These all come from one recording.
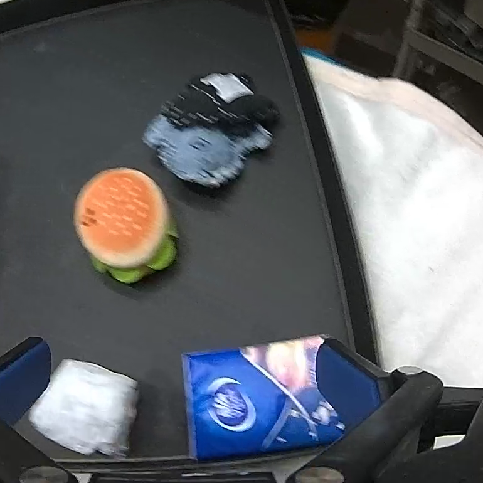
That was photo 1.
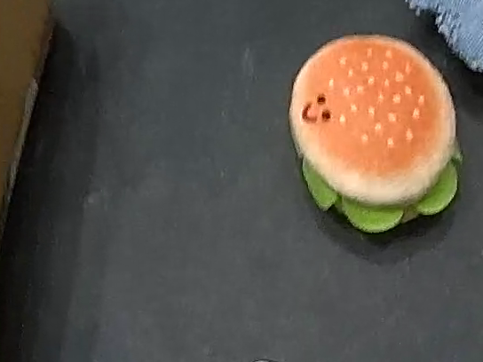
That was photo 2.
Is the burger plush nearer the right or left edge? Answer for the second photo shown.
right

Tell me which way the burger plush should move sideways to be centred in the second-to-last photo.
right

